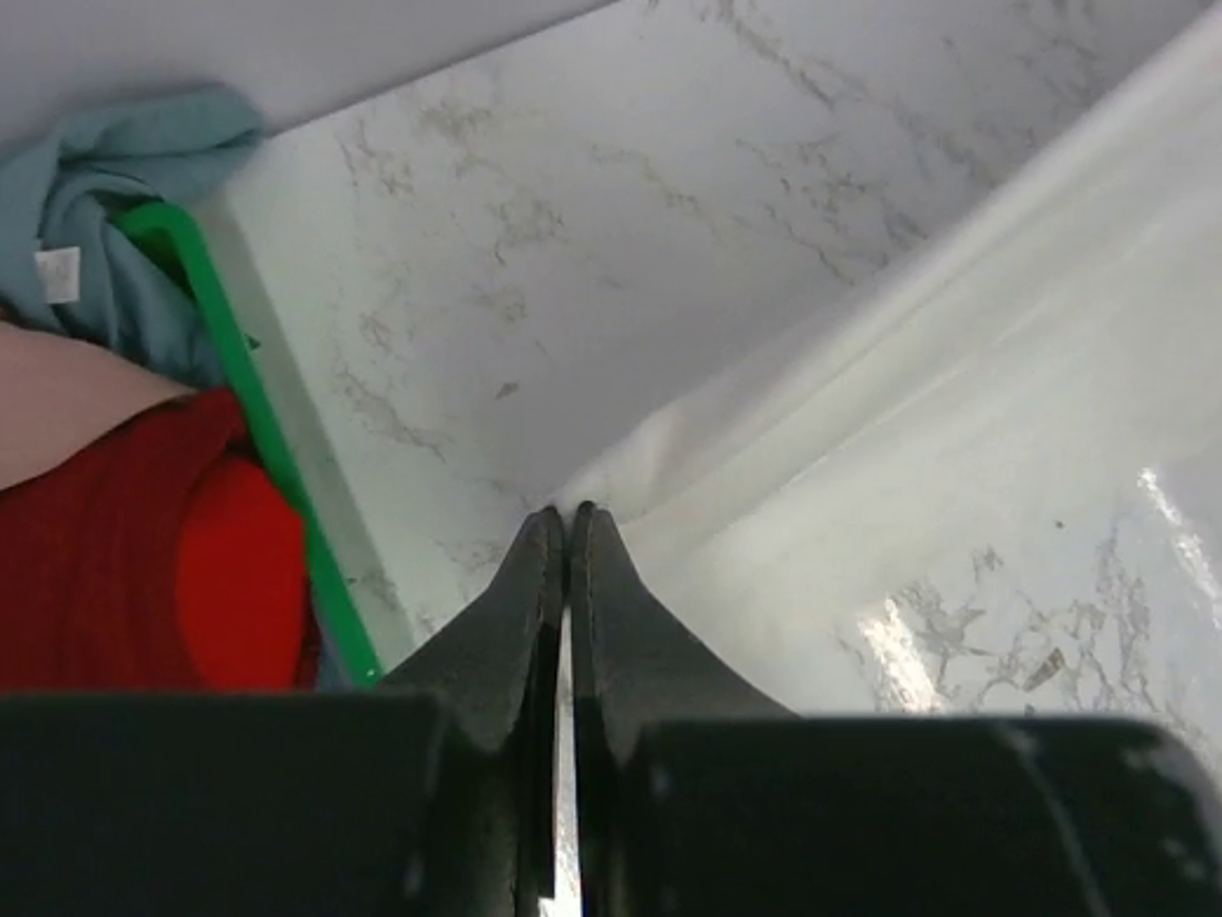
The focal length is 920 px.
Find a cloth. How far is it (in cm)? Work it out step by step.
Pixel: (50, 198)
Edges: (50, 329), (128, 104)
Size in the image = sqrt((128 - 50)^2 + (329 - 104)^2) = 238 px
True size ≈ 10.0 cm
Depth = focal length * true size / size in the image = 920 * 10.0 / 238 = 38.7 cm
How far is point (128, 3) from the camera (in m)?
0.35
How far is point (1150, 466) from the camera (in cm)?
45.8
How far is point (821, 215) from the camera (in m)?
0.48
